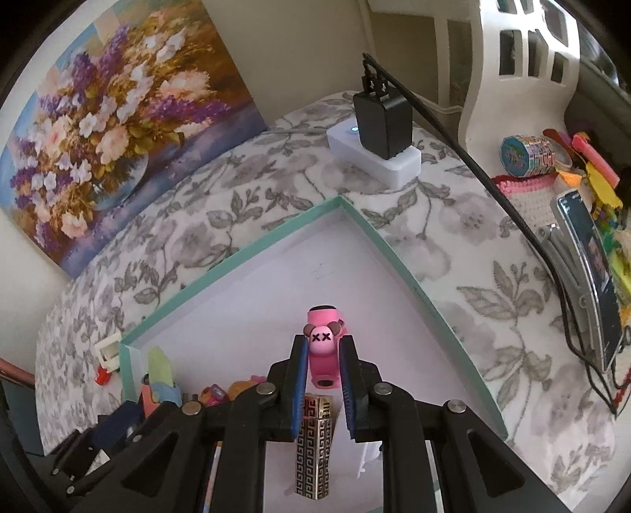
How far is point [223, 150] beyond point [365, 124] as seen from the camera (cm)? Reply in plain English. About 15.5 centimeters.
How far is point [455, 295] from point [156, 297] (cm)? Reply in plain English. The distance is about 32.1 centimeters.
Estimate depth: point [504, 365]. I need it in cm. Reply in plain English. Around 13.7 centimeters.
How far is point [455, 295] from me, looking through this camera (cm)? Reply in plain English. The camera is 17.2 centimeters from point [455, 295].
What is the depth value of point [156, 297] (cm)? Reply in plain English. Roughly 25.0 centimeters from the viewpoint.
